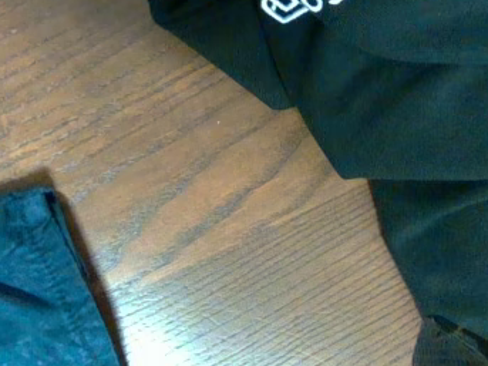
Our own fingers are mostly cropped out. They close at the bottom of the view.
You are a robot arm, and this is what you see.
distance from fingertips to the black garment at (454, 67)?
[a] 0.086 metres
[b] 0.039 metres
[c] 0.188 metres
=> c
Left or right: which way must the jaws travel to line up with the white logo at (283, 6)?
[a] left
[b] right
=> b
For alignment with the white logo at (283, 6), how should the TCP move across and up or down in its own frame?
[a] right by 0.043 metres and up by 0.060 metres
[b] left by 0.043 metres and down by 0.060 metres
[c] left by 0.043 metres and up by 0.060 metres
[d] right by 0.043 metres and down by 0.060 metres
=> a
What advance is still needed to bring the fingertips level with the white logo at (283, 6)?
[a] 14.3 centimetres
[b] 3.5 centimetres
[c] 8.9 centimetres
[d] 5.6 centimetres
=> a
